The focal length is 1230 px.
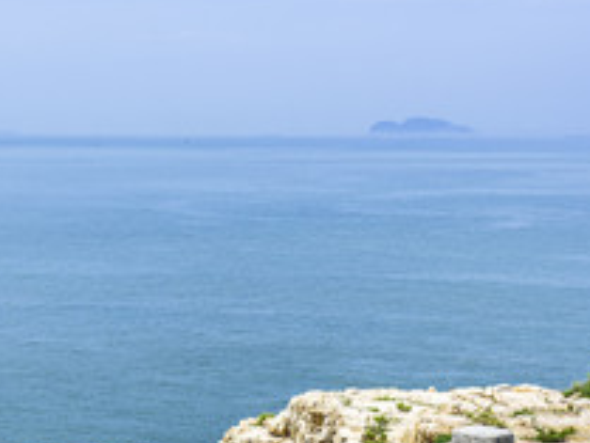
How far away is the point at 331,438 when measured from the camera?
77.4ft

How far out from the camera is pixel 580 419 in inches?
882

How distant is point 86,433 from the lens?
40206 mm

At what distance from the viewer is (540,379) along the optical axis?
1930 inches

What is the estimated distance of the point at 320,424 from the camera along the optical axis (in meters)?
24.5

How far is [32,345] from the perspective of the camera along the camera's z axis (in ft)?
175

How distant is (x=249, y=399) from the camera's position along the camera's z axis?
45.1m

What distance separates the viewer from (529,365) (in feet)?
169

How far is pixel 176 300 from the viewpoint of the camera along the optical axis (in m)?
65.5
